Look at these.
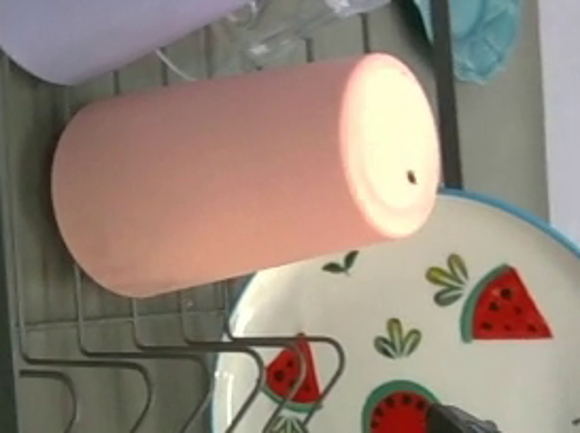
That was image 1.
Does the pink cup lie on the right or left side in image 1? Left.
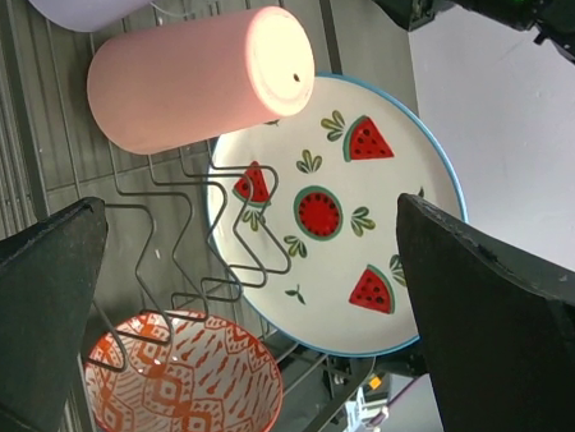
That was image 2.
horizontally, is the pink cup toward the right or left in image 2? Left.
